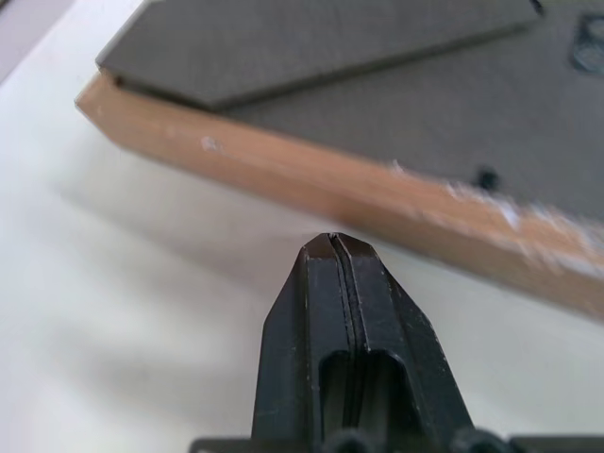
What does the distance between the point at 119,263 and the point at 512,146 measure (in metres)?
0.111

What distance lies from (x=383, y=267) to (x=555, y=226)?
0.035m

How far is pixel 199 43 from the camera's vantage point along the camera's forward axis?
3.99 inches

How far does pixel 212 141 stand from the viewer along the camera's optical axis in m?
0.092

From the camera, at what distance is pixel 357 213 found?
3.44 inches

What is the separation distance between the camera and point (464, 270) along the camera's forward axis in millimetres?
91

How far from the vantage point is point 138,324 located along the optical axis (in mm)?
101

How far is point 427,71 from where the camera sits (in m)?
0.097

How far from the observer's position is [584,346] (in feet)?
0.273

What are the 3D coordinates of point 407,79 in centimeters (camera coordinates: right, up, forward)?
(2.7, 3.8, 9.7)

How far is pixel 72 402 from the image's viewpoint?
0.096 m

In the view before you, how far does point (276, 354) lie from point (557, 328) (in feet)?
0.225

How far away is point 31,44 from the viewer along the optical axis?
0.168m

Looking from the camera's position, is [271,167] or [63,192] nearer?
[271,167]

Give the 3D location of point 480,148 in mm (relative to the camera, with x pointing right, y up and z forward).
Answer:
(43, 19, 89)

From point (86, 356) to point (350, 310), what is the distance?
0.079 m

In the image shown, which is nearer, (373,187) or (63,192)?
(373,187)

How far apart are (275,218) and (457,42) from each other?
67mm

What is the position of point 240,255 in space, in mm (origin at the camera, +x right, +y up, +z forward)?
(-17, -8, 104)

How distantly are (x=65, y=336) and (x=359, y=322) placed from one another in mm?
88
